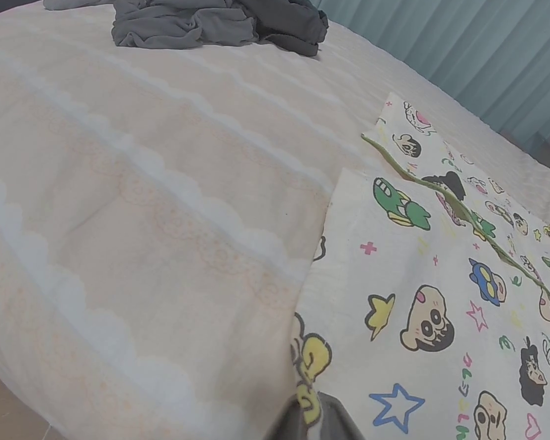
Verify: the spot at pixel x=439, y=42 has smaller depth from the camera than the spot at pixel x=189, y=314.
=> No
I want to know how far the spot at pixel x=155, y=301 is from the camera.
=> Approx. 99 millimetres
depth of the spot at pixel x=373, y=104
=> Approx. 352 millimetres
Find the depth of the spot at pixel x=155, y=75.
=> Approx. 224 millimetres
Report the depth value at the spot at pixel x=394, y=313.
=> Approx. 118 millimetres
